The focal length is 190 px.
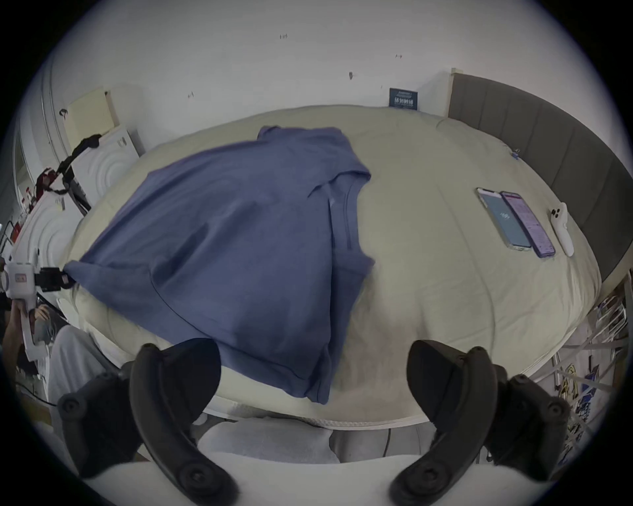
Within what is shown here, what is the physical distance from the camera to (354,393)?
4.71 inches

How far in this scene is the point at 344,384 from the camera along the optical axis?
0.411 ft

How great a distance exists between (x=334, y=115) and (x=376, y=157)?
399 millimetres

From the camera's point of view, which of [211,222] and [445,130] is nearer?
[211,222]

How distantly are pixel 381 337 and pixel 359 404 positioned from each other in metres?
0.060

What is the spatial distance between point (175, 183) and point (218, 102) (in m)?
0.919

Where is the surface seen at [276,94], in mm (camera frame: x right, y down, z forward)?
(-224, -891, 784)

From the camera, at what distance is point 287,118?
0.593 m

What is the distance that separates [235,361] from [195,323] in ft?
0.268

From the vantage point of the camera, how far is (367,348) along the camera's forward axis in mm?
137

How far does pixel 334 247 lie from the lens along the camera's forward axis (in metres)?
0.198

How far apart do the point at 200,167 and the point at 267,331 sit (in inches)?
15.50

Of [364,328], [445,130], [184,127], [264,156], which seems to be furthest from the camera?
[184,127]

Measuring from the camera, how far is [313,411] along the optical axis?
0.379ft

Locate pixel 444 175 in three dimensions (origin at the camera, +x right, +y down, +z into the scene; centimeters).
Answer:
(23.6, -14.5, 27.6)

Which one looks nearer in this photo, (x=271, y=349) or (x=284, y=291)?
(x=271, y=349)

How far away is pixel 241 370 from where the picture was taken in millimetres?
135

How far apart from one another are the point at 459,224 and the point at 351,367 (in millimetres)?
225

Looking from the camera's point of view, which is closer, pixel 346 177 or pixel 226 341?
pixel 226 341

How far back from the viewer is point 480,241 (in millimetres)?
186

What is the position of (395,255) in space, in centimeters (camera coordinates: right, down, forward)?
(8.3, 0.2, 18.6)

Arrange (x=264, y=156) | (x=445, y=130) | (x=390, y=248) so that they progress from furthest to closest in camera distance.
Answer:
(x=445, y=130)
(x=264, y=156)
(x=390, y=248)

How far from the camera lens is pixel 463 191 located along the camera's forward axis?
249mm
